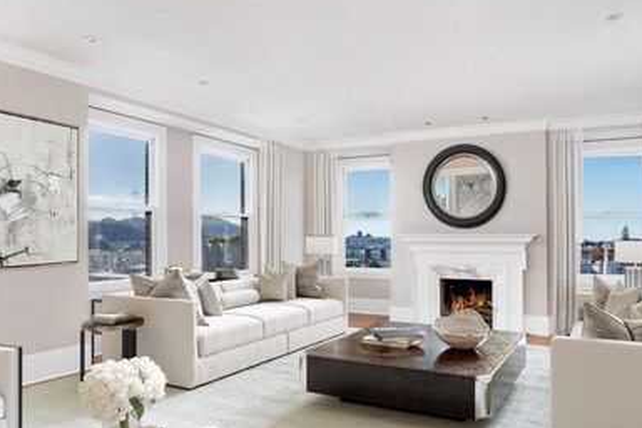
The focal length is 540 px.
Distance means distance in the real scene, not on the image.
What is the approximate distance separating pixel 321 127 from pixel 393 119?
1067 mm

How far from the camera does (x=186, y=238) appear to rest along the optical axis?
6.26 meters

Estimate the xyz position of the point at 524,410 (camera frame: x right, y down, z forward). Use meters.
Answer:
(1.36, 1.31, 3.47)

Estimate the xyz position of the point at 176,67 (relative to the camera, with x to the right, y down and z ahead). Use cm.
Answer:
(-121, -123, 476)

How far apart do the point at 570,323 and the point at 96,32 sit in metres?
5.70

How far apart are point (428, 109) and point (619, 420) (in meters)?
4.10

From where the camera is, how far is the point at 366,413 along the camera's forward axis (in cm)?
351

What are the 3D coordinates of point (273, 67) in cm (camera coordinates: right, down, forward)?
(-39, -123, 465)

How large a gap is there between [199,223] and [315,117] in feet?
6.02

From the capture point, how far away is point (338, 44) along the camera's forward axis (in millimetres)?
4043

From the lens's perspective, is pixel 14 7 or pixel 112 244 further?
pixel 112 244

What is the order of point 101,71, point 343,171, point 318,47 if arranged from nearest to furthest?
point 318,47 → point 101,71 → point 343,171

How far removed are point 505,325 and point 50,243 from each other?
16.0 ft

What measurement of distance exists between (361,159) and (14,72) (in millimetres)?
4697

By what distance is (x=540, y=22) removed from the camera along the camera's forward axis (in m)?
3.51

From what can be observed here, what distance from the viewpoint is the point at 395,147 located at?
7419 mm

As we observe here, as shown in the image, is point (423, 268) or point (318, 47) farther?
point (423, 268)

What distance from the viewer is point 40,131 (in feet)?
15.0

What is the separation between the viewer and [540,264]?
20.7 feet

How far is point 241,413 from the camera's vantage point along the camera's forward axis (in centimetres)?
359

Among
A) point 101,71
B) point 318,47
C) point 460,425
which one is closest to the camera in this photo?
point 460,425

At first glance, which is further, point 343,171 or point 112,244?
point 343,171

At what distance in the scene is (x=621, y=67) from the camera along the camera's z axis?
437cm
